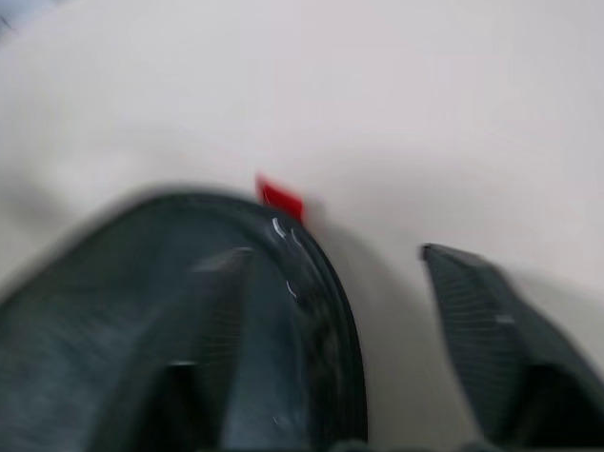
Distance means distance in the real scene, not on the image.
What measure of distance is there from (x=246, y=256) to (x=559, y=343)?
0.07 metres

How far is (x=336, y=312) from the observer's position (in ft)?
0.38

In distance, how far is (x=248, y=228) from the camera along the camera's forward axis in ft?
0.47

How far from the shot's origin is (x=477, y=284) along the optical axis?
0.251 ft

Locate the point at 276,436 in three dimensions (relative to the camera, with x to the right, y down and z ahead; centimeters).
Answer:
(-0.7, 5.7, 10.0)

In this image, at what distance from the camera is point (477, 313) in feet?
0.25

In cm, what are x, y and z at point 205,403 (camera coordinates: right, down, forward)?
(-1.7, 3.2, 6.6)

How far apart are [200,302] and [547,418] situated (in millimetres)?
65

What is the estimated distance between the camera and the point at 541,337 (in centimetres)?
6.6

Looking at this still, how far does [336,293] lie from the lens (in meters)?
0.12

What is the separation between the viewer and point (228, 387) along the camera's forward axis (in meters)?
0.08

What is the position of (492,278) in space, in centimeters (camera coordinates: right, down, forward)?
(3.9, 1.1, 7.7)

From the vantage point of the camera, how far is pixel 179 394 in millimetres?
62

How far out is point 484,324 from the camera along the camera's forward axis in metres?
0.07
